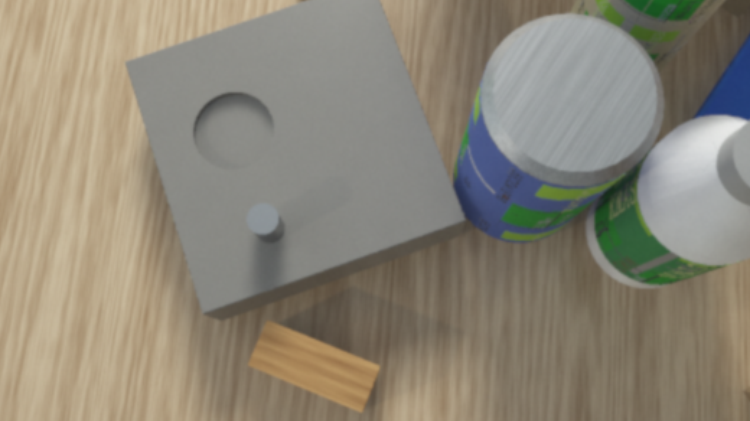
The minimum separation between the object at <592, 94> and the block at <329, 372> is 0.085 metres.
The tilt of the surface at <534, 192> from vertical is 0 deg.
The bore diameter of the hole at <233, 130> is 0.039 metres.
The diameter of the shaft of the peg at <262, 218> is 0.014 metres.
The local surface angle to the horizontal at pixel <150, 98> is 0 deg.
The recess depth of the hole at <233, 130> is 0.004 metres.
